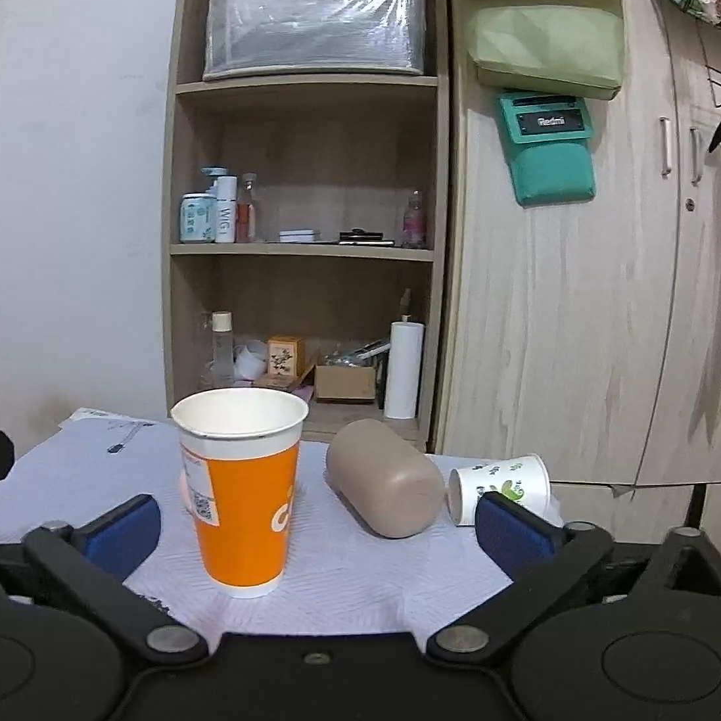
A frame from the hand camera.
Suppose you stand behind the camera facing the same way. Which shoulder, right or left, is the tall orange paper cup farther from?
=> right
Split the photo with one vertical cut so the tall orange paper cup and the smooth taupe cylinder near x=385, y=488 land in different parts: is the tall orange paper cup in the right or left part?
=> left
